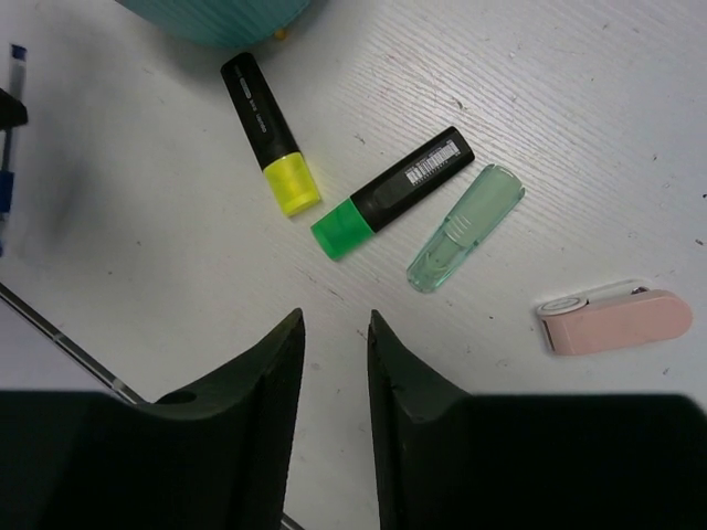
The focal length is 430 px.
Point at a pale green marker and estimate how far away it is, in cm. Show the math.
Pixel: (497, 190)
Endpoints: (413, 286), (512, 173)
Size in the image = √((512 - 413)² + (286 - 173)²) = 150 px
Actual size ≈ 8.6 cm
Depth = focal length × actual size / size in the image = 430 × 8.6 / 150 = 24.7 cm
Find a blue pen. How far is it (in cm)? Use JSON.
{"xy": [18, 88], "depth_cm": 32.5}
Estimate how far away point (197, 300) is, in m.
0.31
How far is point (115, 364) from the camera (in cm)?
33.1
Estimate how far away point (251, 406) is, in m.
0.07
